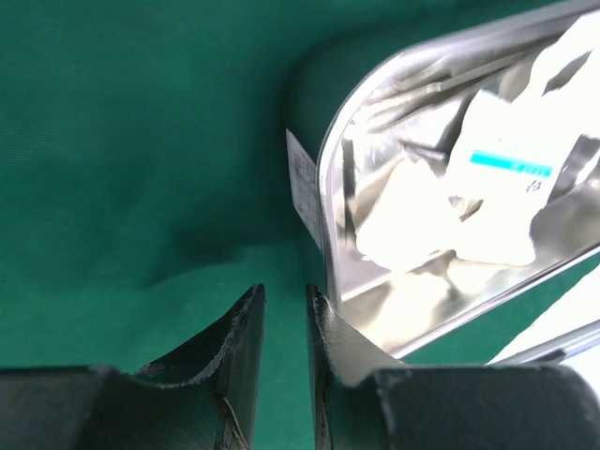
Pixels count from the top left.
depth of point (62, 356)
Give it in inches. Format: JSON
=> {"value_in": 5.9}
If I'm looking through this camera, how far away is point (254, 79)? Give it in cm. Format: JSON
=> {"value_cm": 11.7}
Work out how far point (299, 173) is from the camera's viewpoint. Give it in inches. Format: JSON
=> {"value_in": 4.9}
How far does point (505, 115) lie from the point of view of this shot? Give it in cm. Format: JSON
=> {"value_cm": 17.3}
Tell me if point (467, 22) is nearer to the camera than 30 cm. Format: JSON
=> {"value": true}
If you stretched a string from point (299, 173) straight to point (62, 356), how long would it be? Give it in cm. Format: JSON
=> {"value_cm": 12.5}
